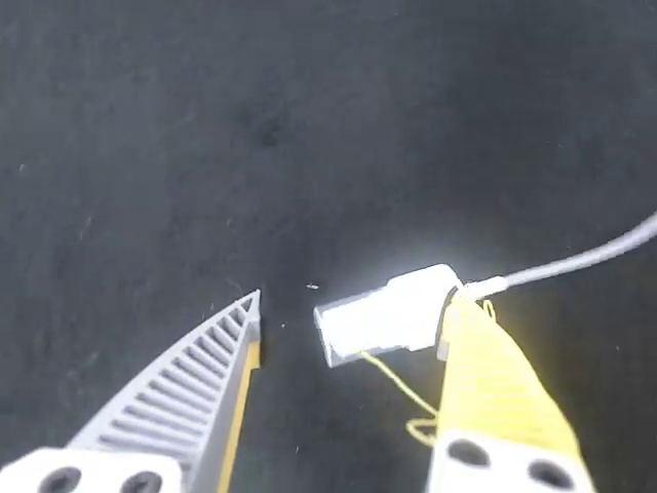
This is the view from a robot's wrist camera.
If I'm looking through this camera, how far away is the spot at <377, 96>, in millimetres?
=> About 140 mm.
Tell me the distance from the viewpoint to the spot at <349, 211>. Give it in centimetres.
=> About 13.8 cm.
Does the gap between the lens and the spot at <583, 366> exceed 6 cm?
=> Yes.
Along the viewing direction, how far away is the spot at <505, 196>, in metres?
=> About 0.143 m.
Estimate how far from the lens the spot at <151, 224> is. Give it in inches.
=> About 5.3 in.
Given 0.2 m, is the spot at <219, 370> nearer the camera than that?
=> Yes.
